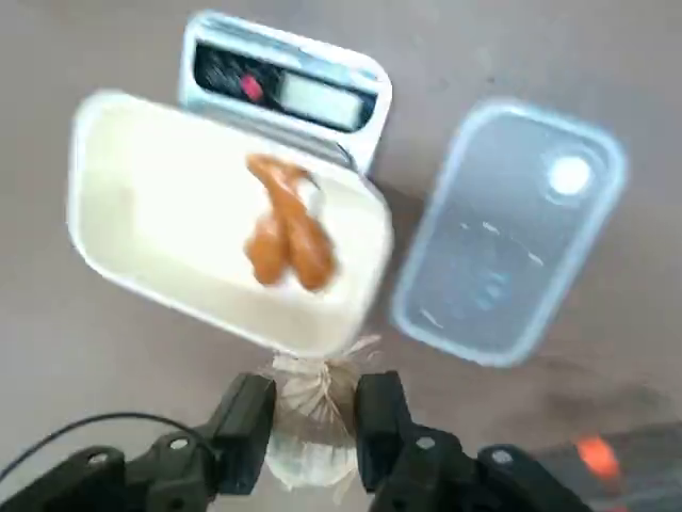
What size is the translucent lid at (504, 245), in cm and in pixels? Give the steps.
Physical span ≈ 19.3 cm
Edges: (460, 356), (558, 115)
Span in pixels = √((558 − 460)² + (356 − 115)²) = 260 px
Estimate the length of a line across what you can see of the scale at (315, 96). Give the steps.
Physical span ≈ 15.3 cm
Edges: (182, 54), (385, 122)
Span in pixels = √((385 − 182)² + (122 − 54)²) = 214 px
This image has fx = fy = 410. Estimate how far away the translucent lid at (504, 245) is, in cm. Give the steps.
Distance from the camera = focal length × physical span ÷ span in pixels = 410 × 19.3 ÷ 260 = 30.4 cm
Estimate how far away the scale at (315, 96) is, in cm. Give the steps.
Distance from the camera = focal length × physical span ÷ span in pixels = 410 × 15.3 ÷ 214 = 29.3 cm
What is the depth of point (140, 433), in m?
0.447
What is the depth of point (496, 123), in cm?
27.8
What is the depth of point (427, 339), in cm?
34.1
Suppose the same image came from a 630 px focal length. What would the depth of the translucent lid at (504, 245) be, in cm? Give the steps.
Distance from the camera = focal length × physical span ÷ span in pixels = 630 × 19.3 ÷ 260 = 46.8 cm
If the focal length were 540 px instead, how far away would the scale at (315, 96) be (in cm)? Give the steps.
Distance from the camera = focal length × physical span ÷ span in pixels = 540 × 15.3 ÷ 214 = 38.6 cm
